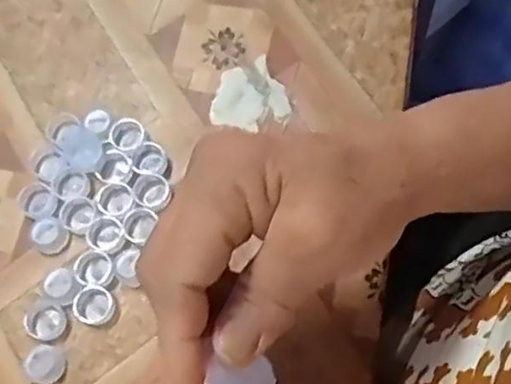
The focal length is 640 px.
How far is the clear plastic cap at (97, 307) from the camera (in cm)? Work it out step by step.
Opposite edges: (71, 306), (117, 307)
Physical size ≈ 2.5 cm
Size in pixels = √((117 − 71)² + (307 − 306)²) = 46 px
Distance from the camera = focal length × physical size ÷ size in pixels = 640 × 2.5 ÷ 46 = 34.8 cm
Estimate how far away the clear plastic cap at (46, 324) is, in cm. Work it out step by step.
Opposite edges: (23, 321), (68, 321)
Physical size ≈ 2.4 cm
Size in pixels = 68 − 23 = 45 px
Distance from the camera = focal length × physical size ÷ size in pixels = 640 × 2.4 ÷ 45 = 34.1 cm
